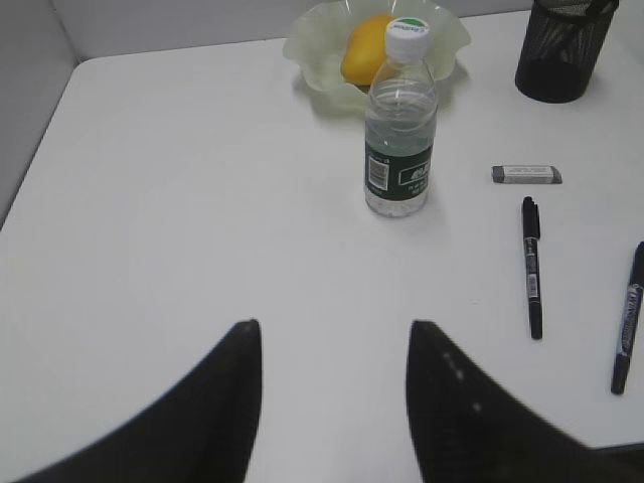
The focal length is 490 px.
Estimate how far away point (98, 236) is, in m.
0.47
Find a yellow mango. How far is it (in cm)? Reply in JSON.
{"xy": [365, 47], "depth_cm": 56.2}
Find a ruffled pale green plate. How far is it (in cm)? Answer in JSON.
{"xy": [316, 42], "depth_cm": 61.5}
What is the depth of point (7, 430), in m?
0.35
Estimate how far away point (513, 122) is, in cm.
53.3
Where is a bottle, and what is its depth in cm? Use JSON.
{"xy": [400, 103], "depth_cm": 36.9}
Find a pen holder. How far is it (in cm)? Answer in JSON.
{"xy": [567, 29], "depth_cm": 48.9}
